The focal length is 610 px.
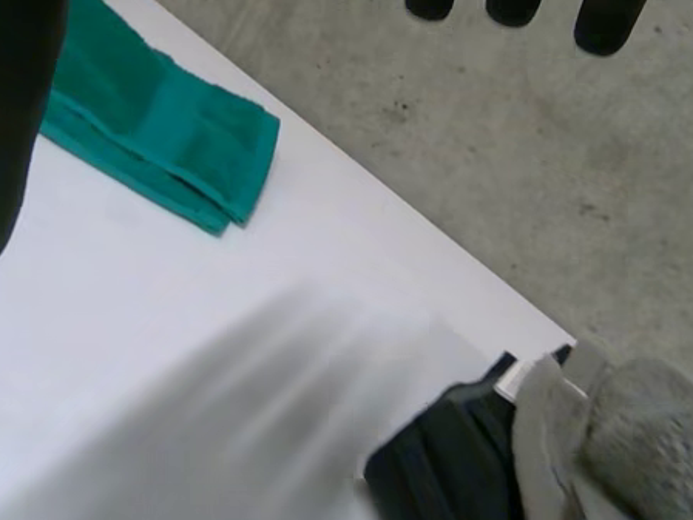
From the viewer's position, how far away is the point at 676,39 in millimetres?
514

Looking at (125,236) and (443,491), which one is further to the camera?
(125,236)

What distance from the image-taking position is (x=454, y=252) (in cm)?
60.0

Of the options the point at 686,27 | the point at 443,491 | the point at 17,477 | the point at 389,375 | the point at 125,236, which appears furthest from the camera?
the point at 686,27

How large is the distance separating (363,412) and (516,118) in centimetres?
36.8

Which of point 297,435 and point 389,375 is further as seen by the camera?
point 389,375

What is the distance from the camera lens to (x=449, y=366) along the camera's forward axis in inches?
16.34

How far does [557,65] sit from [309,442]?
43.0cm

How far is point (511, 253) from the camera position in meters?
0.618

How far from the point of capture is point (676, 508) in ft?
0.637

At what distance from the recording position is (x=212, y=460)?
0.810 ft

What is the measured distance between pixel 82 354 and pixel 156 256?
0.081m

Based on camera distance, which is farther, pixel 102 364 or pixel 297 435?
pixel 297 435

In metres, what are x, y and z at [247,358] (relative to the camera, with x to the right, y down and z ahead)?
(-0.049, 0.049, 0.303)

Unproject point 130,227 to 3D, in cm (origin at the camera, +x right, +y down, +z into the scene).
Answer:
(-11.5, -1.7, 31.9)

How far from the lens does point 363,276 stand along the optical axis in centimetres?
44.1

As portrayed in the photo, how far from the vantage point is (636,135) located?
1.790ft

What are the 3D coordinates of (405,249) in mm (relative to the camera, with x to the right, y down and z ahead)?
(50, -10, 523)

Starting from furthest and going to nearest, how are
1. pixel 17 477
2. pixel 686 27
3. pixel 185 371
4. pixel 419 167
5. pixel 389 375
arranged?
pixel 419 167 > pixel 686 27 > pixel 389 375 > pixel 185 371 > pixel 17 477

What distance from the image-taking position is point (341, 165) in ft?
1.870

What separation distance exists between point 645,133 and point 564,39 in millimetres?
111

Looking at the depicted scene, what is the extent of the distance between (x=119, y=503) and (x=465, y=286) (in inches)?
15.17

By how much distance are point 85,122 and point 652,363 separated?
0.358 metres
